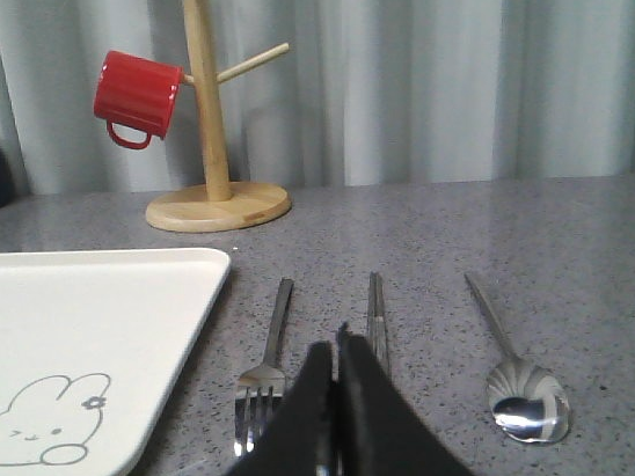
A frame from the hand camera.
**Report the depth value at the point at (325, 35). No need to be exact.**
Depth: 63 cm.

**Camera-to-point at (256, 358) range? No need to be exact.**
33 cm or so.

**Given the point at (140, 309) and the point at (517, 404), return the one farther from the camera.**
The point at (140, 309) is further.

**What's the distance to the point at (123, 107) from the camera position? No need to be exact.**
Approximately 53 cm.

